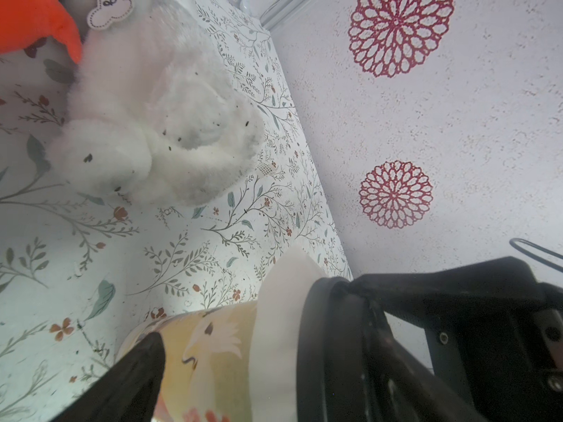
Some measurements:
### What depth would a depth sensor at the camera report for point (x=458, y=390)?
Approx. 0.129 metres.

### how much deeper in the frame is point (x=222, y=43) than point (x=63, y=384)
Approx. 0.250 metres.

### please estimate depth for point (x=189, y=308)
Approx. 0.231 metres.

